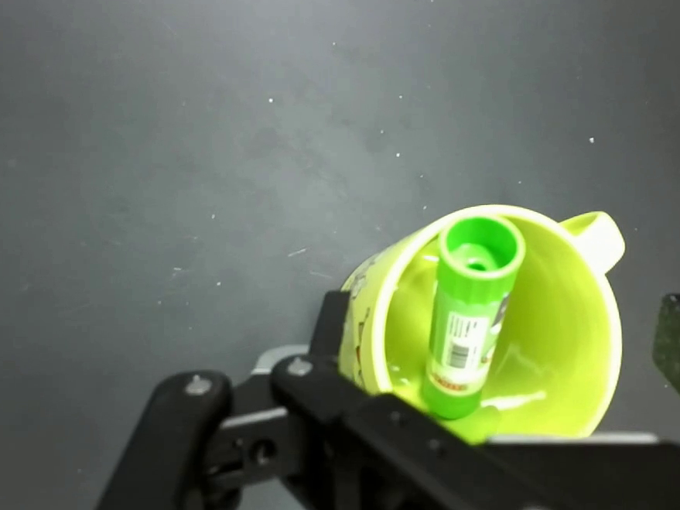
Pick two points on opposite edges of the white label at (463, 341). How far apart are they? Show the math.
Physical span ≈ 1.3 cm
Edges: (446, 339), (483, 344)
Span in the image = √((483 - 446)² + (344 - 339)²) = 37 px
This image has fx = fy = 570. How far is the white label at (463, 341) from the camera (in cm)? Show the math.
Depth = focal length × physical span / span in the image = 570 × 1.3 / 37 = 20.0 cm
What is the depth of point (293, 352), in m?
0.256
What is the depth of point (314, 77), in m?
0.274
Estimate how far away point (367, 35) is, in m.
0.284
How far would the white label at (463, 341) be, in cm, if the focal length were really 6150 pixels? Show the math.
Depth = focal length × physical span / span in the image = 6150 × 1.3 / 37 = 216.1 cm
